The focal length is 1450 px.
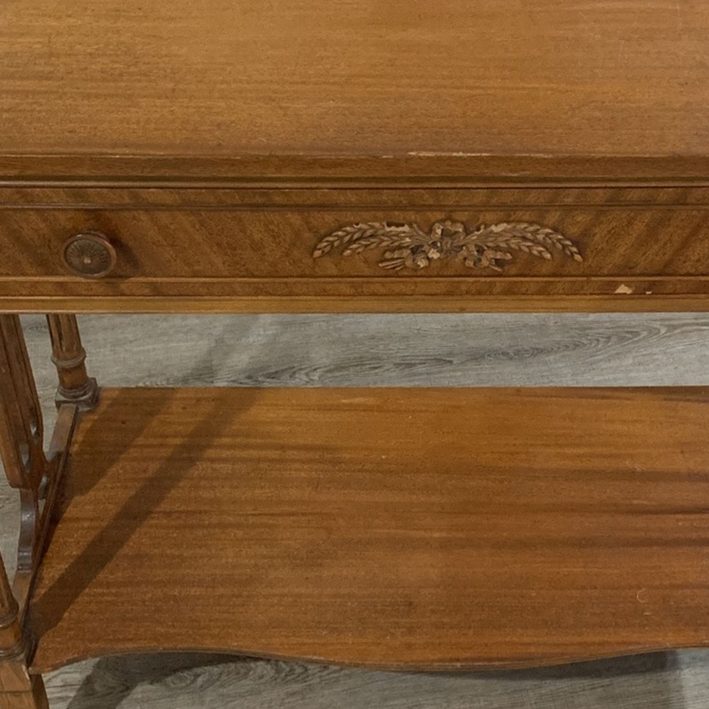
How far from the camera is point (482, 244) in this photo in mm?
1295

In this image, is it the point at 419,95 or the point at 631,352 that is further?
the point at 631,352

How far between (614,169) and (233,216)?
0.33 m

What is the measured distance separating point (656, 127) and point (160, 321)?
4.45 feet

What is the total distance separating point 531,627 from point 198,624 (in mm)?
390

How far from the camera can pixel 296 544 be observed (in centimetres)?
180

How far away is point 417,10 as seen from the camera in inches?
55.3

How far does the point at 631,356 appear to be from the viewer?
2.35m

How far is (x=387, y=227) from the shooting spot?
129 centimetres

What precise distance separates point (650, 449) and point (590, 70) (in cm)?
72

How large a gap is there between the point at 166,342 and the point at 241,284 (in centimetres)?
111

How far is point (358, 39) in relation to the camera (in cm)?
136

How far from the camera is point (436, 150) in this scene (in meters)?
1.22

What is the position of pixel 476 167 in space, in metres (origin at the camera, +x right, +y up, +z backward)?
(0.10, 0.16, -1.23)

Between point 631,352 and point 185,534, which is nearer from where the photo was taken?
point 185,534

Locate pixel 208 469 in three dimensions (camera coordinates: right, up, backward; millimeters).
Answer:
(-189, -150, -1902)

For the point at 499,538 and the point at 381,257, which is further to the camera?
the point at 499,538

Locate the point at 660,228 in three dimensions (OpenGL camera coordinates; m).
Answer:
(0.27, 0.11, -1.28)

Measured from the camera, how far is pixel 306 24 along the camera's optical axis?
1.39 m

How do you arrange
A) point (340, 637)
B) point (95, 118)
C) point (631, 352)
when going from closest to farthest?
point (95, 118) → point (340, 637) → point (631, 352)

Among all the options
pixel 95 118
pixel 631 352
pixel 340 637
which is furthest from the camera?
pixel 631 352

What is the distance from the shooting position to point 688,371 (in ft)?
7.58

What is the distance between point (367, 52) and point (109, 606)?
0.76 metres
